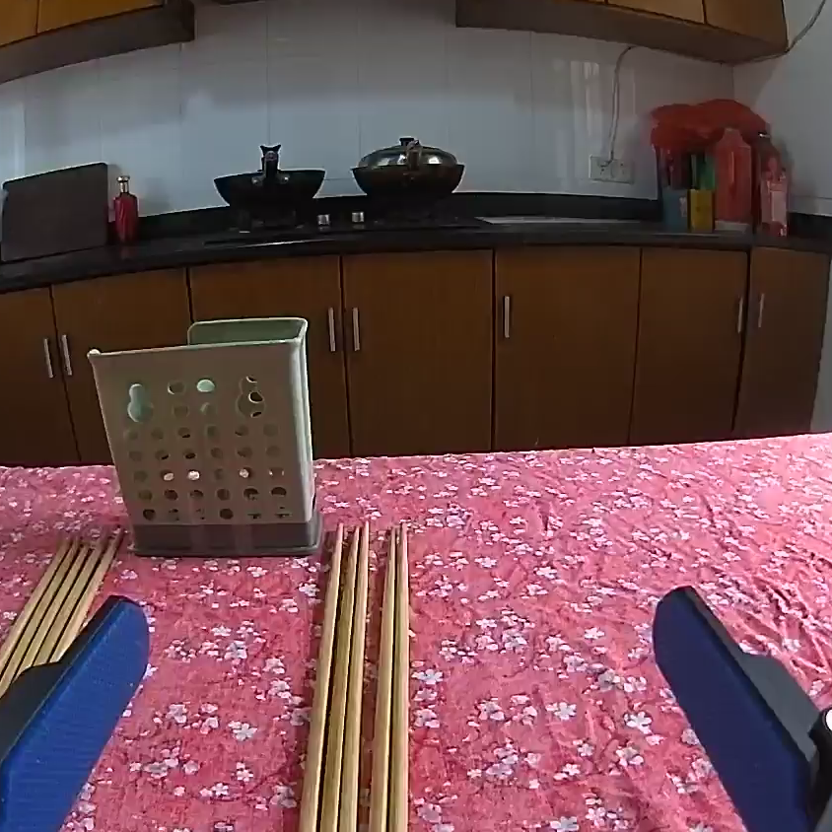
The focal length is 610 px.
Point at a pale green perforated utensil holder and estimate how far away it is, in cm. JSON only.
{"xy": [212, 440], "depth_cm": 35.7}
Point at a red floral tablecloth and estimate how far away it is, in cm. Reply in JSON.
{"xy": [700, 533], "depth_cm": 39.5}
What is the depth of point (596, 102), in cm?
187.4
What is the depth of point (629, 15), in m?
1.48
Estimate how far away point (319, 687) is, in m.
0.27
